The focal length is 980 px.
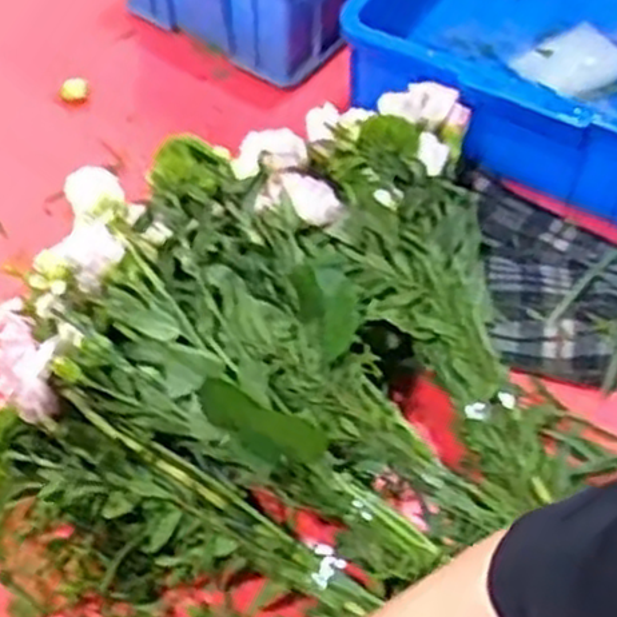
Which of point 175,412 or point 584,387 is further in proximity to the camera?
point 584,387

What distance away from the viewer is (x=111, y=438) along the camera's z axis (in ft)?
2.380

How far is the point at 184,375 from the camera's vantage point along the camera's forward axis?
0.697 meters

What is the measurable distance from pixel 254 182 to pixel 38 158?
0.392 m

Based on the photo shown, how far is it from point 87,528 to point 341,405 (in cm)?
20.8

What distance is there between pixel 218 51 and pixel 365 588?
71.0cm

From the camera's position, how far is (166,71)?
116.4cm

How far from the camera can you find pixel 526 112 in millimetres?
939

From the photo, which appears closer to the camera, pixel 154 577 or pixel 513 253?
pixel 154 577

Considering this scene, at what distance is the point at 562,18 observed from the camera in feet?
3.876

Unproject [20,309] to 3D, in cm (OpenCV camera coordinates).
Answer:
(-22.1, 0.0, 73.9)

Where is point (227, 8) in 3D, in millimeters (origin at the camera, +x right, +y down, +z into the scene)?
(-90, -327, 1095)

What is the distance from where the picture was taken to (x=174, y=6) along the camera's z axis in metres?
1.184

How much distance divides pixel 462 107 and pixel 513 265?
0.157m

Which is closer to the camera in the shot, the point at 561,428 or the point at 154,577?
the point at 154,577

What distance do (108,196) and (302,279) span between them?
157mm

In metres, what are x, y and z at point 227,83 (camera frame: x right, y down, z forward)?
(-0.095, -0.260, 1.156)

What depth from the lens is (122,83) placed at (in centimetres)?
116.8

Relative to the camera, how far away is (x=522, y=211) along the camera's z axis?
3.291 ft

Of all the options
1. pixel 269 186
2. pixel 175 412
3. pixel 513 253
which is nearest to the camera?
pixel 175 412

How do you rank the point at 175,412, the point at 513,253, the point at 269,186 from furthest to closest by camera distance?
the point at 513,253 → the point at 269,186 → the point at 175,412

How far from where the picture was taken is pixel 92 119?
1.124 meters

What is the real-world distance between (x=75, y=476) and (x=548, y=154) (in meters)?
0.541
